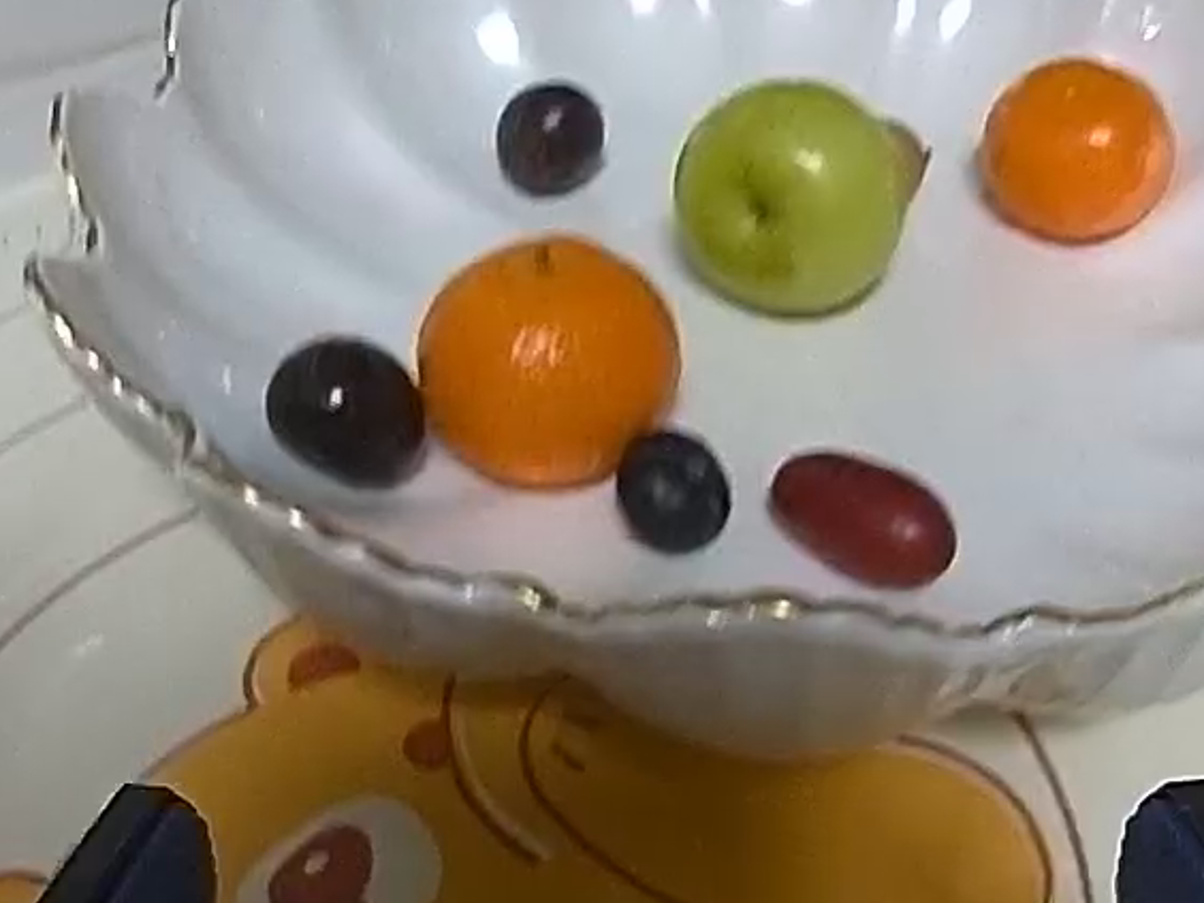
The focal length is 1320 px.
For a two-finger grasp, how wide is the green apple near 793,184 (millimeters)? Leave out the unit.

48

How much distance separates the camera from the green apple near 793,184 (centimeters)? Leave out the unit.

25.7

